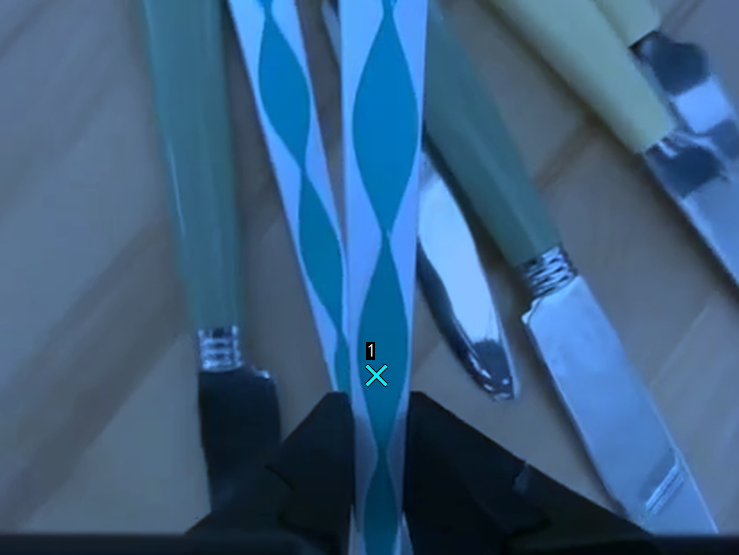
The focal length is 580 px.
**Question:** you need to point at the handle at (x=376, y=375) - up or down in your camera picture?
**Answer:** up

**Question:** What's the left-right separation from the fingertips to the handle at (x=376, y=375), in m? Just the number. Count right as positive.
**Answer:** -0.002

